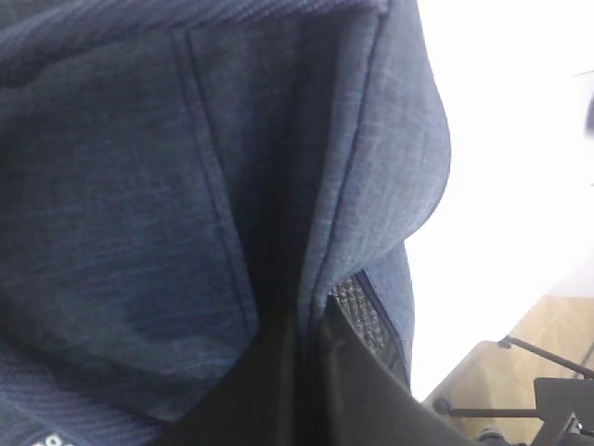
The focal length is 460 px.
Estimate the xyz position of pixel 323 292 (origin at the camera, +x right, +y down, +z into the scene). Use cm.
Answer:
(0.6, 2.0, 10.6)

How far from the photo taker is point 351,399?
0.239ft

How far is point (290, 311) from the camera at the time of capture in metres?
0.10

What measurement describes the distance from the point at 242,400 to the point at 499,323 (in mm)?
531

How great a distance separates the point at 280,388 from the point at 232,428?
14mm

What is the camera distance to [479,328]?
50.6 centimetres

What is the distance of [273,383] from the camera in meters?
0.08

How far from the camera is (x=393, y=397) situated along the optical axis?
0.07 metres

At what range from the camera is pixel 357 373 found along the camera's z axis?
8.0cm

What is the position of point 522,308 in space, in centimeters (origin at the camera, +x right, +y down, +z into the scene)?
(27.7, 12.4, 56.4)

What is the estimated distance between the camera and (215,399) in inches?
2.88

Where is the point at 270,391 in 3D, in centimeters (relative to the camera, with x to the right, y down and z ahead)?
(-0.4, 3.0, 7.5)

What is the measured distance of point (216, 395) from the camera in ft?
0.24

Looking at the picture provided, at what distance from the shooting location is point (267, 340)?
0.09 metres
